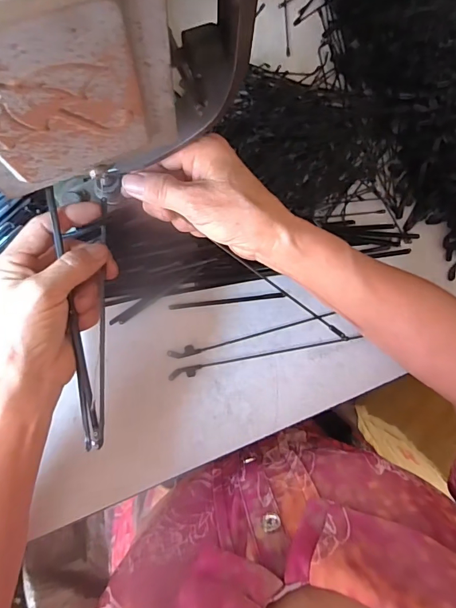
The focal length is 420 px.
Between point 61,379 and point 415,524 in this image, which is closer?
point 415,524

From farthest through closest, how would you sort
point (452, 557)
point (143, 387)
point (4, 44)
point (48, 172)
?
point (143, 387)
point (452, 557)
point (48, 172)
point (4, 44)

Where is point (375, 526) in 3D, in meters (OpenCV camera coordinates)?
(0.083, 0.126, 0.237)

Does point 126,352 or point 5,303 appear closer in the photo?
point 5,303

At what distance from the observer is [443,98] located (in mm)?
341

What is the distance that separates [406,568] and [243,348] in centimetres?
18.5

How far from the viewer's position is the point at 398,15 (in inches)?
13.23

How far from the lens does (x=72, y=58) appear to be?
5.11 inches

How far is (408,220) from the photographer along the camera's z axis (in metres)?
0.371

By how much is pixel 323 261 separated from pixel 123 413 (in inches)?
7.88

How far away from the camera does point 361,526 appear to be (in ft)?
0.785

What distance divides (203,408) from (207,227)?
0.516 feet

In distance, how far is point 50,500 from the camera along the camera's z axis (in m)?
0.324

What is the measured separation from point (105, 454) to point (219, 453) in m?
0.092

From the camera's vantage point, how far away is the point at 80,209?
0.281 meters

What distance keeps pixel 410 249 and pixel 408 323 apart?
111mm

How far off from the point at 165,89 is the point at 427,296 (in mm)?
219

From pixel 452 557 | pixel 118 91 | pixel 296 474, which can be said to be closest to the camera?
pixel 118 91

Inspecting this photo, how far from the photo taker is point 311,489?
0.915 feet

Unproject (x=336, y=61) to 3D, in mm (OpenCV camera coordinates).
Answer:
(99, -222, 381)

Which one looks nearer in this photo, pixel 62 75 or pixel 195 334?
pixel 62 75

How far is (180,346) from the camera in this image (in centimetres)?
35.0

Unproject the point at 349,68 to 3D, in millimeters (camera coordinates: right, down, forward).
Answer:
(109, -212, 374)
